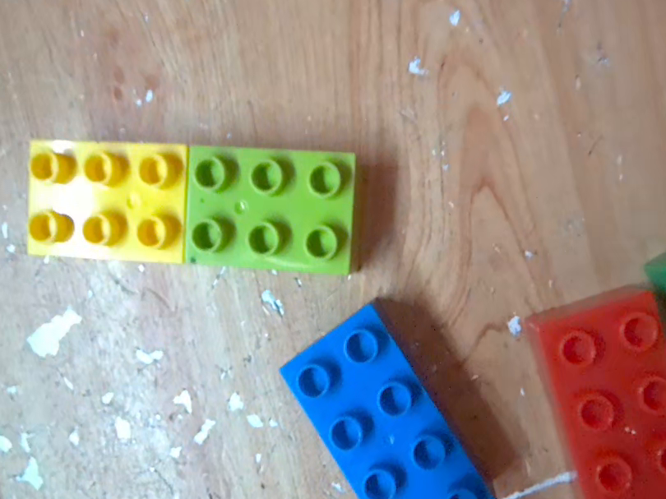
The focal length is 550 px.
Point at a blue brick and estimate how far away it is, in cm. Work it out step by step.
Pixel: (390, 435)
Endpoints: (340, 469), (436, 407)
Size in pixels = √((436 - 340)² + (469 - 407)²) = 114 px
Real size ≈ 3.2 cm
Distance = focal length × real size / size in pixels = 550 × 3.2 / 114 = 15.4 cm
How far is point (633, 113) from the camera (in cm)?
16.9
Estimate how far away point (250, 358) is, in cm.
18.1
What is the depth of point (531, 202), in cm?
17.2
